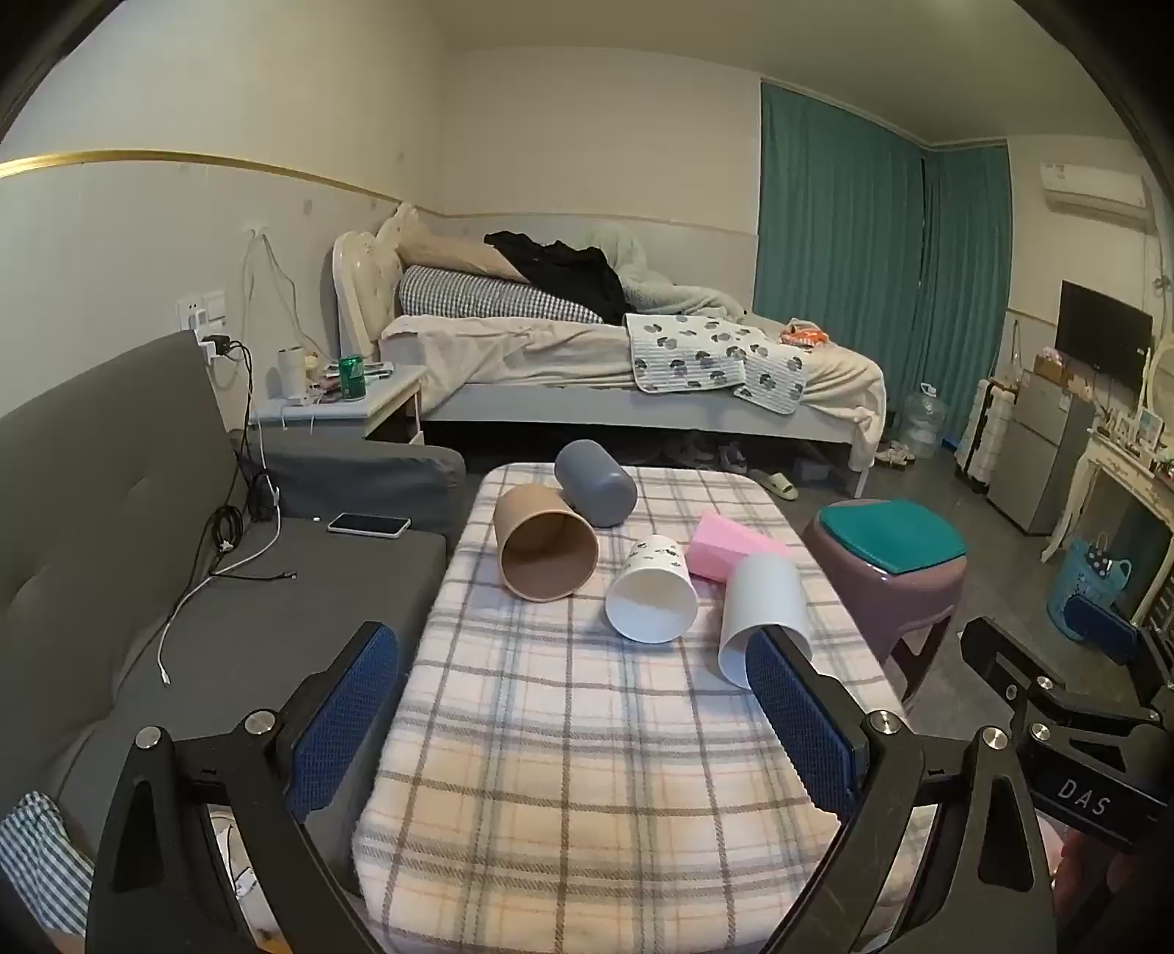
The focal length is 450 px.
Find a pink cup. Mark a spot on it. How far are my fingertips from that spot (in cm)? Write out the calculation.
Where the fingertips would meet: pixel (568, 620), depth ≈ 13.1 cm
Pink cup: pixel (731, 552), depth ≈ 39.3 cm
Ahead = object depth - fingertip depth = 39.3 - 13.1 = 26.2 cm
Right of the fingertips ≈ 14.8 cm
Down from the fingertips ≈ 1.1 cm
Distance = √(ahead² + right² + down²) = √(26.2² + 14.8² + 1.1²) = 30.1 cm
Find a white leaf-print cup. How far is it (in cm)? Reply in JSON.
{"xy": [652, 591], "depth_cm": 33.9}
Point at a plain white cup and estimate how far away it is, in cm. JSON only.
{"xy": [763, 609], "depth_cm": 29.3}
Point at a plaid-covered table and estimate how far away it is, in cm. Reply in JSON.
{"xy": [558, 770], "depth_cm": 24.9}
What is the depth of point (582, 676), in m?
0.321
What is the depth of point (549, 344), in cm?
145.8
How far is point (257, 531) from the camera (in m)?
0.784
